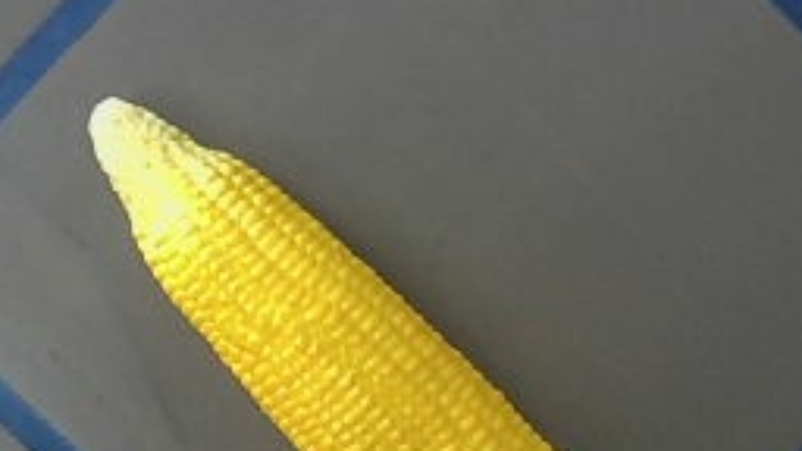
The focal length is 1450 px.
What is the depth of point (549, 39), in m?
0.410
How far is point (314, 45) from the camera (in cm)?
41.0
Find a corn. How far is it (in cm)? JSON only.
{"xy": [390, 411], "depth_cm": 37.3}
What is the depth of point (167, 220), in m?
0.379
